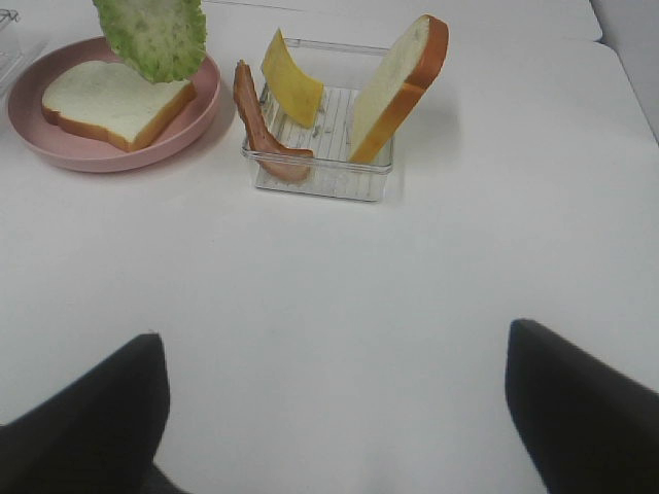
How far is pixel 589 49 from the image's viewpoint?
25.67 inches

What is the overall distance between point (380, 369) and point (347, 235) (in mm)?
126

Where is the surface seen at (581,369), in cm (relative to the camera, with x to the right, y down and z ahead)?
(4.5, 2.5, 9.3)

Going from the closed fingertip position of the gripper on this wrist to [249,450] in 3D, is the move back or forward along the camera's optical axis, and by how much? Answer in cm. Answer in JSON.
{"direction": "forward", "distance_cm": 21.3}

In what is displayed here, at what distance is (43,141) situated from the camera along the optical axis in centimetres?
49.6

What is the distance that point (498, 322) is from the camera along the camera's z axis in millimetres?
400

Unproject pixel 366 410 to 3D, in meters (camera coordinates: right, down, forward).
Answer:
(0.025, 0.125, 0.352)

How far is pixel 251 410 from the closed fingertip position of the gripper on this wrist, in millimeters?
253

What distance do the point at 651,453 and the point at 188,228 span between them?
1.353 ft

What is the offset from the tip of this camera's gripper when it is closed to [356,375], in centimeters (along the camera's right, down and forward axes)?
(1.9, 7.4, 24.7)

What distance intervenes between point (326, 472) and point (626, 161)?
0.42m

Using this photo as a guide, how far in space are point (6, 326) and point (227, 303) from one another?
160 millimetres

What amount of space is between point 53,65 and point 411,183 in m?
0.40

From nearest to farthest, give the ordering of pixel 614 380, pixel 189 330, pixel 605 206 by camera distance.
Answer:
pixel 614 380
pixel 189 330
pixel 605 206

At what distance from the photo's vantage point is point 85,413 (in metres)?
0.08

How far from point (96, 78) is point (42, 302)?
0.25m

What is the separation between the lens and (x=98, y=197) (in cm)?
46.6

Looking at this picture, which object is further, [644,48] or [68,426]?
[644,48]

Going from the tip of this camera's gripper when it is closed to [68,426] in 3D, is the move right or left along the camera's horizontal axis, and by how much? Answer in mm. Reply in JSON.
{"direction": "left", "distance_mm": 40}

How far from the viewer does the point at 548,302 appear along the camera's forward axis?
414mm

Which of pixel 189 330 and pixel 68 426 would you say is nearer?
pixel 68 426

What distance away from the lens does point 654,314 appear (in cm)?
41.0

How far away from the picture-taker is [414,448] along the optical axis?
338mm

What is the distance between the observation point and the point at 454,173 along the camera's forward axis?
1.652 ft

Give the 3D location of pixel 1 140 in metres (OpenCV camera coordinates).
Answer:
(-0.321, -0.085, 0.508)

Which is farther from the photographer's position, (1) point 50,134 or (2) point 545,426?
(1) point 50,134

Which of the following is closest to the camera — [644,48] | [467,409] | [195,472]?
[195,472]
